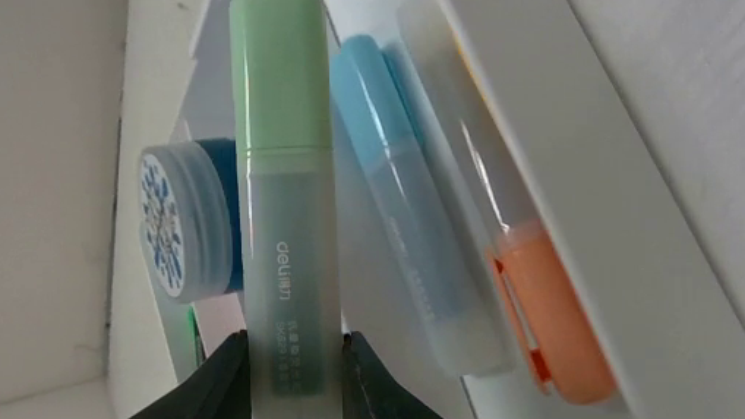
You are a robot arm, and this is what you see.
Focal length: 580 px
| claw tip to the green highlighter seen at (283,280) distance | 0.021 m |
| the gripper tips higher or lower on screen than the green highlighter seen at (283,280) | lower |
